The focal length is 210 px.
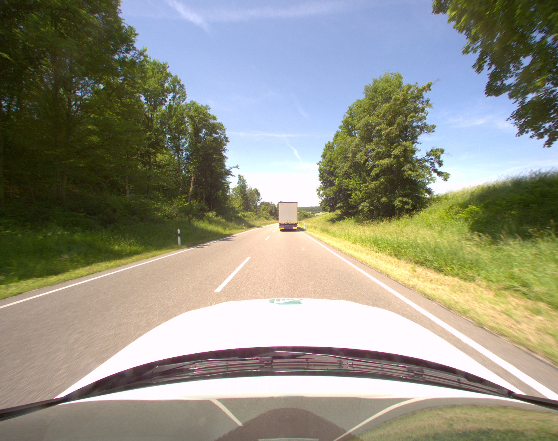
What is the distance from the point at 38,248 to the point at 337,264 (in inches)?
494

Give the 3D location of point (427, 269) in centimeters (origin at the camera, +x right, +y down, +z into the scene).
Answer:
(451, 154, 654)

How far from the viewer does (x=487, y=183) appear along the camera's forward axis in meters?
15.6

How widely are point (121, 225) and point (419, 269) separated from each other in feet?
67.1

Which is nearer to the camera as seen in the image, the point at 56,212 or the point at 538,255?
the point at 538,255

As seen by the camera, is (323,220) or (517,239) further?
(323,220)

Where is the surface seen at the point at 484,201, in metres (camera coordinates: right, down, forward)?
(10.32, -0.89, 10.69)

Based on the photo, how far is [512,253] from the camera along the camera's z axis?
5882 millimetres

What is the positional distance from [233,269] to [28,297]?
173 inches

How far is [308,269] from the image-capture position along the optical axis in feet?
21.4

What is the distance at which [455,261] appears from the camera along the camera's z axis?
572 cm

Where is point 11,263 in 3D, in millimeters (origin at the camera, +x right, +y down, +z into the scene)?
(-9698, 1569, 7454)

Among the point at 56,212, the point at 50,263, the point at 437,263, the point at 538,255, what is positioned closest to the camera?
the point at 538,255

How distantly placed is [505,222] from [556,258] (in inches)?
192

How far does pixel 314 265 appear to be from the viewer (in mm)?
6976

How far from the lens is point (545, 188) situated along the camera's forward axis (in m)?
9.72

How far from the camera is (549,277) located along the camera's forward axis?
155 inches

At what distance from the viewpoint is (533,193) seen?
9.73 meters

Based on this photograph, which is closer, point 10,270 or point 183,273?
point 183,273

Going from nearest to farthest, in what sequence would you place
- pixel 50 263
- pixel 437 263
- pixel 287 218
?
pixel 437 263 < pixel 50 263 < pixel 287 218

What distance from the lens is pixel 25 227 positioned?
1156cm

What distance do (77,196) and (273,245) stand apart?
18.2 meters

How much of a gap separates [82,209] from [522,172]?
3163 centimetres
